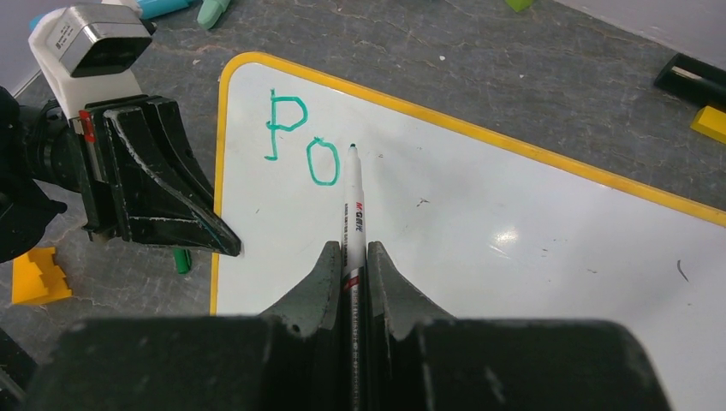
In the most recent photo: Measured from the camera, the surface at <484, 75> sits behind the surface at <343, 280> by 34cm.
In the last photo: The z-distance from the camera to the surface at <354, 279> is 10cm.
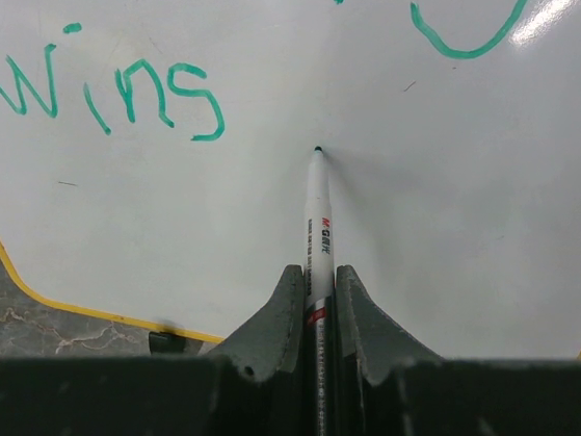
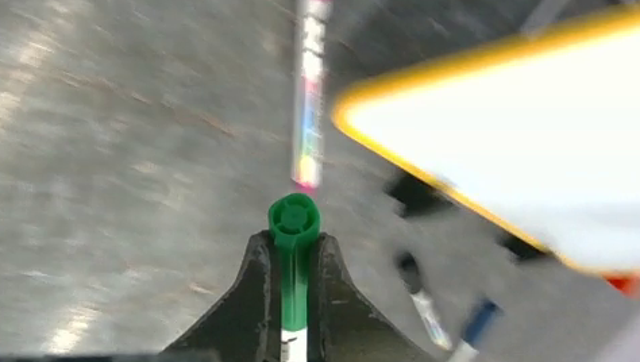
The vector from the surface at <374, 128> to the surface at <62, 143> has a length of 13cm.
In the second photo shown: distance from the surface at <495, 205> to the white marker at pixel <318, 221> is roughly 9cm
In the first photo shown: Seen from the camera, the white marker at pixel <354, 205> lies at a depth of 15cm.
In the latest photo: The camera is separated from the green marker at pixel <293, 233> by 13cm.
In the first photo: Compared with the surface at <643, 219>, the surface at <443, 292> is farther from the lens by 6cm.
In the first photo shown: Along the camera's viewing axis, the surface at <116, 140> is 24cm out.
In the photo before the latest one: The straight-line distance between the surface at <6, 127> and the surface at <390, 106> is 18cm.
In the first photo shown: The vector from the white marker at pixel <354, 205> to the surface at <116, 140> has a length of 18cm.
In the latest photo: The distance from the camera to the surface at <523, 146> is 25cm.
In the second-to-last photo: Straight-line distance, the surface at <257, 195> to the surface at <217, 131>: 3cm.
